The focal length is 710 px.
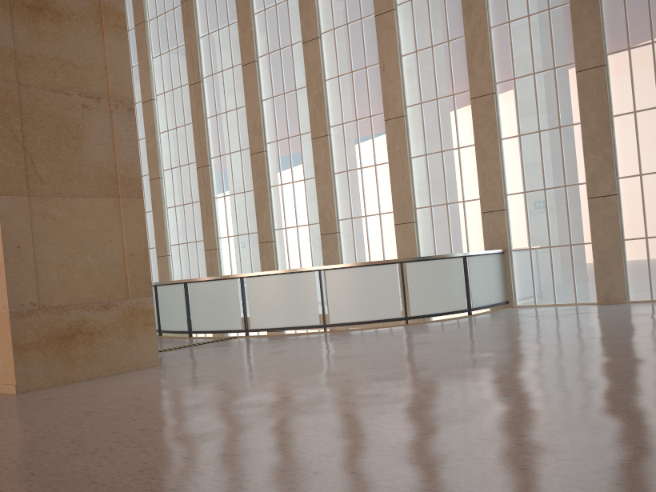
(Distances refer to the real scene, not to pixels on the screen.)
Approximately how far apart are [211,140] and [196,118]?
4.02 feet

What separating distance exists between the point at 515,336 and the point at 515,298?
24.4ft

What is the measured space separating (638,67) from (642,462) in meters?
15.9

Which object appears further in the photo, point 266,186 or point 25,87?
point 266,186

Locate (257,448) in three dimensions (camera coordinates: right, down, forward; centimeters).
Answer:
(-69, 198, 688)

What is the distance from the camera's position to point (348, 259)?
2527cm

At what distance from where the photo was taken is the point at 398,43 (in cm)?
2345

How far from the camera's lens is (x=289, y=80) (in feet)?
87.9

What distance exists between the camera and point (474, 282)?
1971cm

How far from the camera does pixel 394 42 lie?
23.5m

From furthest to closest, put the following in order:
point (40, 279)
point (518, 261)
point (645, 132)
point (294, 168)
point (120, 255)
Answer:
point (294, 168) → point (518, 261) → point (645, 132) → point (120, 255) → point (40, 279)

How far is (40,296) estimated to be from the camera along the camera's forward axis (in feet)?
43.0

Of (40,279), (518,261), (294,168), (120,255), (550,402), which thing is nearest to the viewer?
(550,402)

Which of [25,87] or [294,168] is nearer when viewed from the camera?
[25,87]

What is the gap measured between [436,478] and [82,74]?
11.7m

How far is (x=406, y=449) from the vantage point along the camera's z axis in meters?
6.30

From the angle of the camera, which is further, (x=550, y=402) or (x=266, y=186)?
(x=266, y=186)

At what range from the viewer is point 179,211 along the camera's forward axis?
103 feet

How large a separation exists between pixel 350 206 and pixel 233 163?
633 cm

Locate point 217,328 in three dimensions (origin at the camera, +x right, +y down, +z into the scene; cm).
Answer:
(-319, 238, 2041)

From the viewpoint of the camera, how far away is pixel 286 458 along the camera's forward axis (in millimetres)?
6414

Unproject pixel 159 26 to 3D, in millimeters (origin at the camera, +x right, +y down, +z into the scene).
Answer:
(-7401, -9668, 31745)

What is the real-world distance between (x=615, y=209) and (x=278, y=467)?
1552 centimetres
